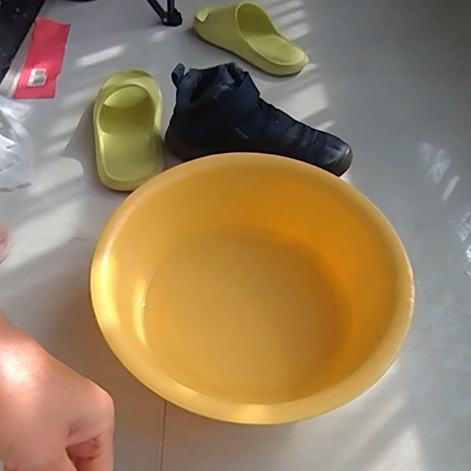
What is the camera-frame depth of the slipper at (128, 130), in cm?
66.5
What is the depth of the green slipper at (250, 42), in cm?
85.4
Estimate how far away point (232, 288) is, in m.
0.408
